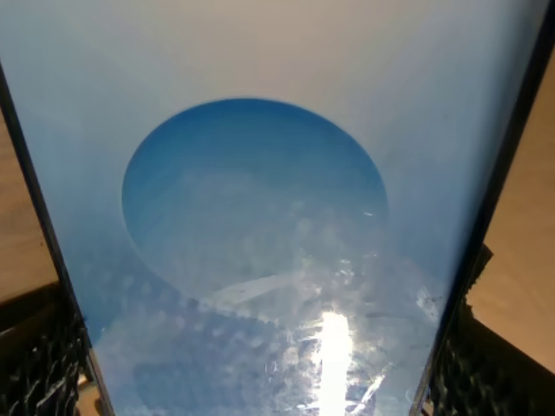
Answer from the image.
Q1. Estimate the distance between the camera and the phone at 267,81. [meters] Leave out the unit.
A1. 0.063

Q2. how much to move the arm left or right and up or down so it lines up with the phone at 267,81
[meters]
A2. right: 0.002 / up: 0.056

